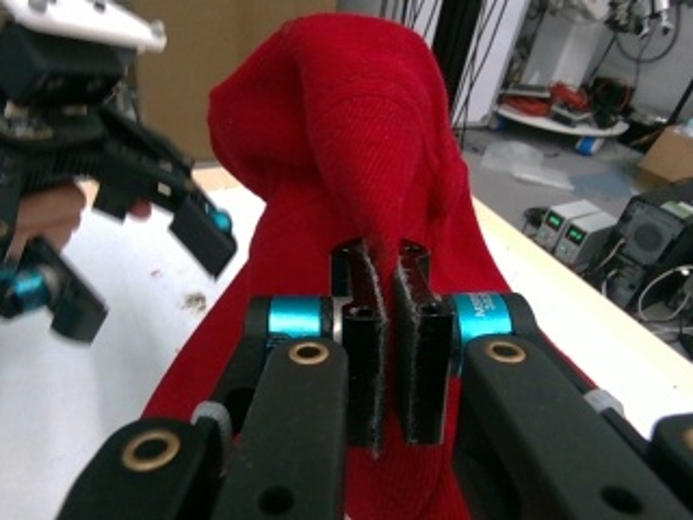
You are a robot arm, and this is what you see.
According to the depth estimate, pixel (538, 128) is 296.0 centimeters from the camera.
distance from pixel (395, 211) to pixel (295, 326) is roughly 4.0 centimeters
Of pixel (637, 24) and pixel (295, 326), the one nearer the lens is pixel (295, 326).
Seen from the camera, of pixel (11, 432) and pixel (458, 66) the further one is pixel (458, 66).
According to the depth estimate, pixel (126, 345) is 34.1 centimeters from the camera.
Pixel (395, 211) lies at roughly 10.7 centimeters from the camera.
